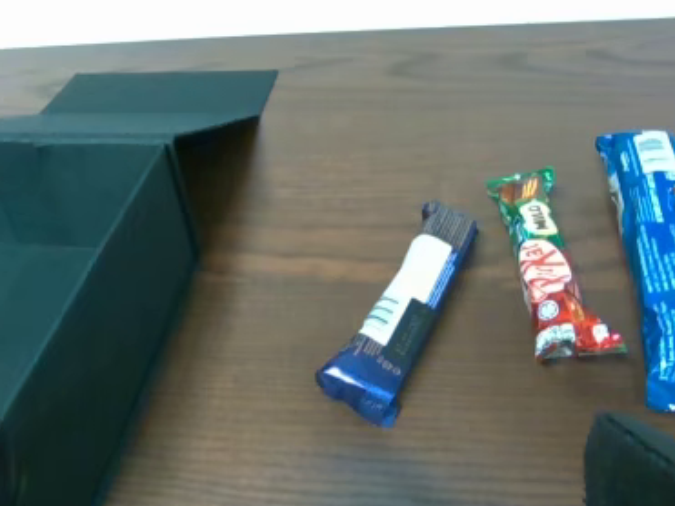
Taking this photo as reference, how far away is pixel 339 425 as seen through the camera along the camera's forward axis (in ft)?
0.87

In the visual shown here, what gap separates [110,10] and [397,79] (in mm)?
317

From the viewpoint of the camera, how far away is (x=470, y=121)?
0.45m

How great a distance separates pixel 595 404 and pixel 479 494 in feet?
0.23

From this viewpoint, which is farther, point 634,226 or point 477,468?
point 634,226

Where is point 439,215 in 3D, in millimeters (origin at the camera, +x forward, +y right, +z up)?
(330, 55, 21)

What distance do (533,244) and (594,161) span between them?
0.423 ft

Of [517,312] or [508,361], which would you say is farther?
[517,312]

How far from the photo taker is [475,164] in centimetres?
40.5

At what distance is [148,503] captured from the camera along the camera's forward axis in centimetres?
24.0

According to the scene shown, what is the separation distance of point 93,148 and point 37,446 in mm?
158

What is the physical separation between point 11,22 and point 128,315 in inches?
20.03

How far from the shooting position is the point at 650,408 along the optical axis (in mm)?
266

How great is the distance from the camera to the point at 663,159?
0.33 m

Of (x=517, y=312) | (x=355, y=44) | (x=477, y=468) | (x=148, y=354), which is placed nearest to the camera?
(x=477, y=468)

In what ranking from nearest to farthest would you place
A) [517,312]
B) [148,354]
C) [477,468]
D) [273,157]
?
[477,468]
[148,354]
[517,312]
[273,157]

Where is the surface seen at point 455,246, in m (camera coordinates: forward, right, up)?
(0.312, 0.061, 0.003)

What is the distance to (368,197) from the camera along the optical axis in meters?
0.39

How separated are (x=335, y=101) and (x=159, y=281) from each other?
246 mm

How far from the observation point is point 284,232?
0.36 m

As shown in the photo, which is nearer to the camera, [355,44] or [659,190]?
[659,190]

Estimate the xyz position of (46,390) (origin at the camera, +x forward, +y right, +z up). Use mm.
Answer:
(209, -107, -51)

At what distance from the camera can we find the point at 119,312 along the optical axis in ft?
0.84
